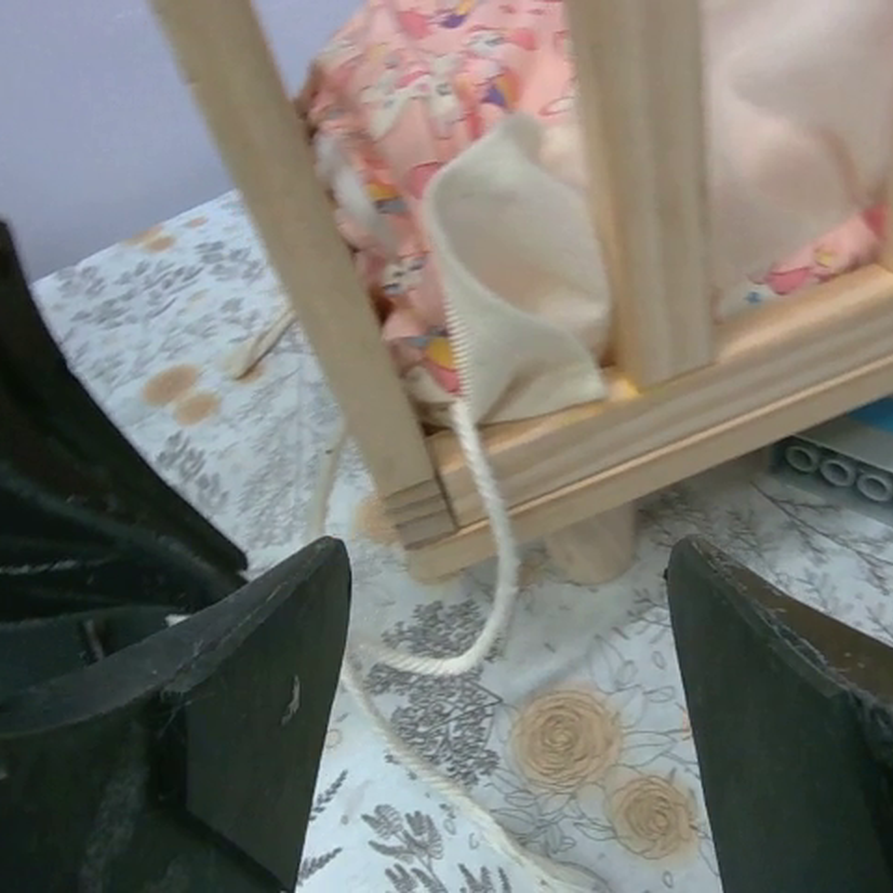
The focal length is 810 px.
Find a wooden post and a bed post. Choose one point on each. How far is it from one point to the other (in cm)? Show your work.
Wooden post: pixel (653, 153), depth ≈ 18.4 cm
Bed post: pixel (332, 311), depth ≈ 18.1 cm
Difference in the image plane ≈ 8.2 cm
Depth difference = 18.4 - 18.1 = 0.3 cm
Distance = √(difference in the image plane² + depth difference²) = √(8.2² + 0.3²) = 8.2 cm
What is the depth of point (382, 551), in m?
0.375
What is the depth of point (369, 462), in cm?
21.1
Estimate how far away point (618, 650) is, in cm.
31.3
